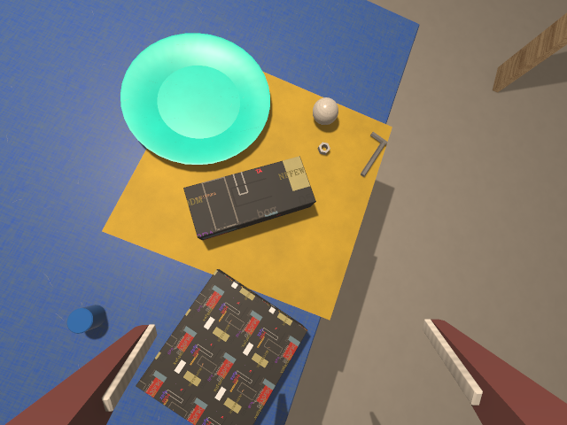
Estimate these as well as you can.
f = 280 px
1. Estimate depth: the ball near <325, 111>. I need it in centimeters. Round it.
Roughly 41 cm from the viewpoint.
2. Estimate the distance that separates the ball near <325, 111> and the plate near <195, 98>. I need it in centimeters. Round it.
Best guess: 20 cm.
3. Of the two, the cylinder near <86, 319> and the hex key near <375, 154>, which is closest to the camera?
Should be the cylinder.
4. Report the depth value at the nut near <323, 145>. I need it in centimeters. Round it.
Close to 44 cm.
5. What distance is the plate near <195, 98> from the camera at? I need it in centimeters. Round it.
Estimated at 43 cm.
6. Please tell me the depth of the box near <249, 197> as seen from the camera. I need it in centimeters. Round it.
I'd estimate 37 cm.
